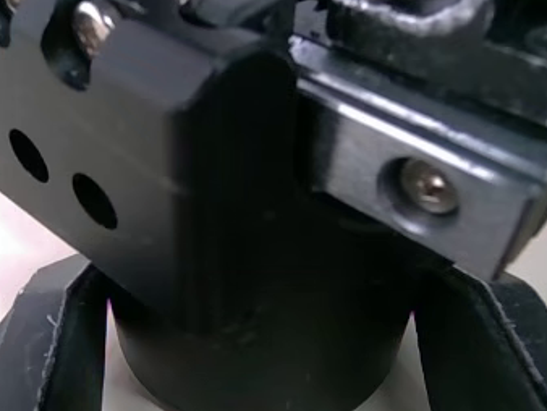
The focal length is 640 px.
Operator: Order the spot at pixel (193, 376) and the spot at pixel (75, 7) by distance to the camera: which is closest?
Robot: spot at pixel (75, 7)
Operator: Order the spot at pixel (261, 246) and the spot at pixel (152, 364) by distance to the camera: which is closest?
Robot: spot at pixel (261, 246)
Operator: Is the spot at pixel (21, 313) at less than 10 centimeters from the camera? True or false?
Robot: true
Operator: How far does the spot at pixel (390, 313) lie from the point of view of this shot, in centimeters? Just the number.
Robot: 8.1
Operator: What depth would a depth sensor at the camera report for the spot at pixel (38, 322), in centimeters? Just the number.
Robot: 6.5
Operator: How far is the spot at pixel (152, 364) located from the spot at pixel (38, 322), in centimeters? Just the number.
Robot: 2.2
